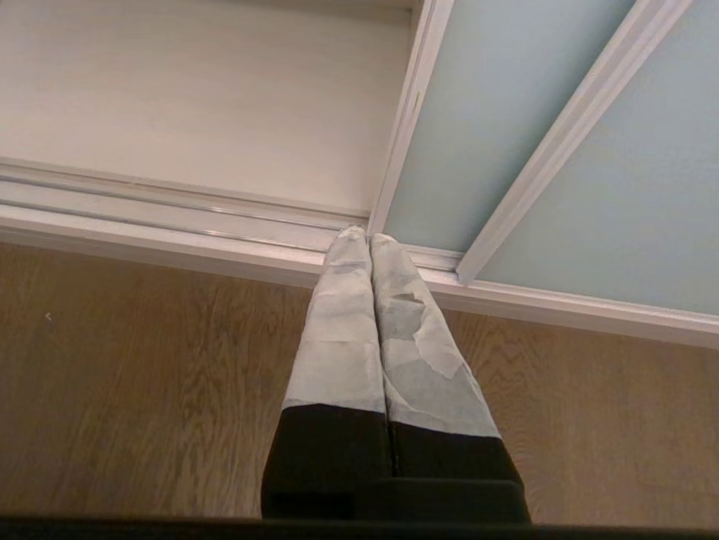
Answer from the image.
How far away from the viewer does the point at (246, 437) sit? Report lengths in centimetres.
67.9

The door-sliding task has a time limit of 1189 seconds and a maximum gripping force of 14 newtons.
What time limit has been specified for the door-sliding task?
The specified time limit is 1189 seconds.

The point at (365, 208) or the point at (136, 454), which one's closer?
point at (136, 454)

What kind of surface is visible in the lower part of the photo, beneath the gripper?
A brown wood-grain floor

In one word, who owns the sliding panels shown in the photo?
Unknown

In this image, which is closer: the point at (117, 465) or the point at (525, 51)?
point at (525, 51)

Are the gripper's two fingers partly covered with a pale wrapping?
Yes, a pale wrapping covers the front part of both fingers.

